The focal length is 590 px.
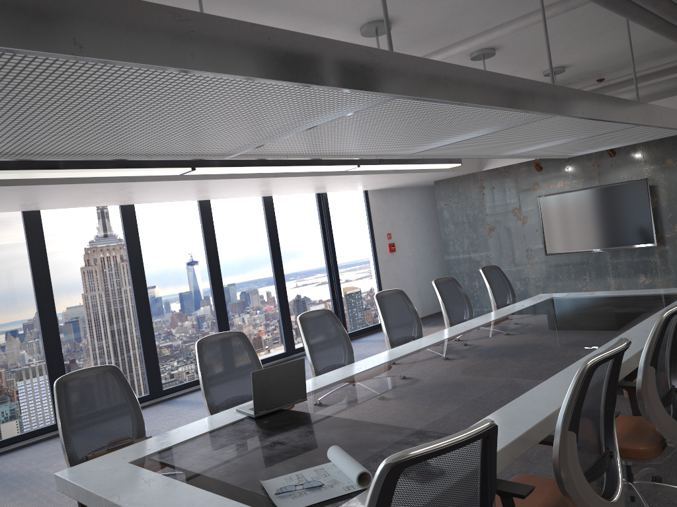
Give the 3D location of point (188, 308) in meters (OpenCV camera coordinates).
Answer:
(-2.05, 0.75, 7.98)

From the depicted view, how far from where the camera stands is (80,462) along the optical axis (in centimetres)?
332

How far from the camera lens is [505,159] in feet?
31.6

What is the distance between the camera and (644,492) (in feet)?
11.2

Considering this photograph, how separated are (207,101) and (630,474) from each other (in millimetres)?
2904

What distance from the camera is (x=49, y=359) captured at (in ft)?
21.8

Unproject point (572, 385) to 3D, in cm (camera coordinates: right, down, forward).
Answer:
(86, 48, 216)

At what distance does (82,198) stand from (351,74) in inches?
183

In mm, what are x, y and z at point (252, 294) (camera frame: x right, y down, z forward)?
(-1280, 618, 8768)

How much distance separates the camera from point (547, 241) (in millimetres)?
9181

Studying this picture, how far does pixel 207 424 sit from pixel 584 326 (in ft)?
9.94

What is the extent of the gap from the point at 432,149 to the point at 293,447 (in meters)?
2.67

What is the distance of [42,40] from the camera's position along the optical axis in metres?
1.50

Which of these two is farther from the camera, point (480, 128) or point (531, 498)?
point (480, 128)

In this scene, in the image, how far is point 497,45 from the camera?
565 cm

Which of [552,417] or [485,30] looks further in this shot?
[485,30]

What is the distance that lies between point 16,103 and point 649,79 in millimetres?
7343

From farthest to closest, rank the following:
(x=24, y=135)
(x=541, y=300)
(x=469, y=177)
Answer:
(x=469, y=177) → (x=541, y=300) → (x=24, y=135)

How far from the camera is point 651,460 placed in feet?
10.0

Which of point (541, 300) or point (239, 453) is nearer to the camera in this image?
point (239, 453)

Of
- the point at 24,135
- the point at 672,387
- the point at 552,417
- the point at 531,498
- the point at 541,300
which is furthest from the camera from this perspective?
the point at 541,300

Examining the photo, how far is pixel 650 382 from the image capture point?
2.85m

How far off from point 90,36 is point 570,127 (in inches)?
151
